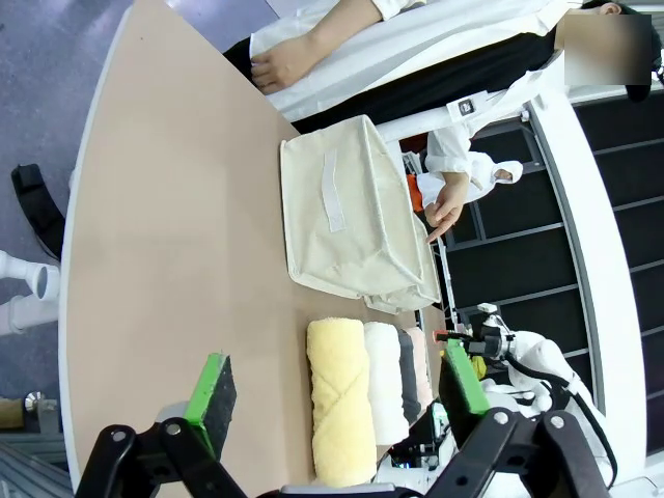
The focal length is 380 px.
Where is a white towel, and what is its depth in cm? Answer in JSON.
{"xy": [381, 339], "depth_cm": 61.0}
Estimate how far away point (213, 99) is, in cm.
40.2
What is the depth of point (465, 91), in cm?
63.7
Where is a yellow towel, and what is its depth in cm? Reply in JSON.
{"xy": [344, 441], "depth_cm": 42.0}
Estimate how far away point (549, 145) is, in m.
3.739
